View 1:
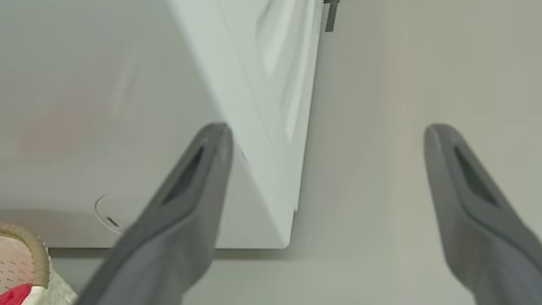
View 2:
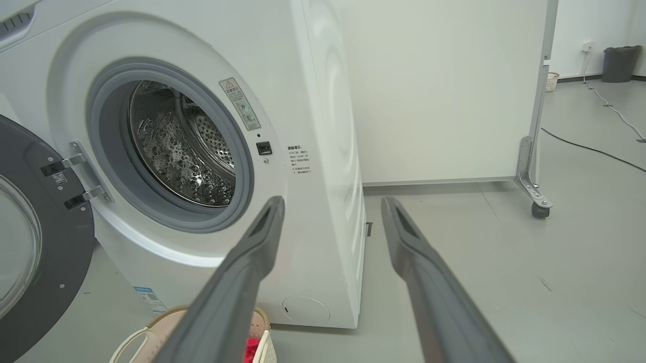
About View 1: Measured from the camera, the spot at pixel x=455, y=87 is 24 inches away.
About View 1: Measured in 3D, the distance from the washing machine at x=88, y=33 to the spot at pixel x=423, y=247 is 14 inches.
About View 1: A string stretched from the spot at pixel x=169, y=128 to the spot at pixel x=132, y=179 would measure 3 inches.
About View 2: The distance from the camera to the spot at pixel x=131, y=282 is 25 inches.
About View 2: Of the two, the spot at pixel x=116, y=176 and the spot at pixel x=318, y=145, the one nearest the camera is the spot at pixel x=318, y=145.
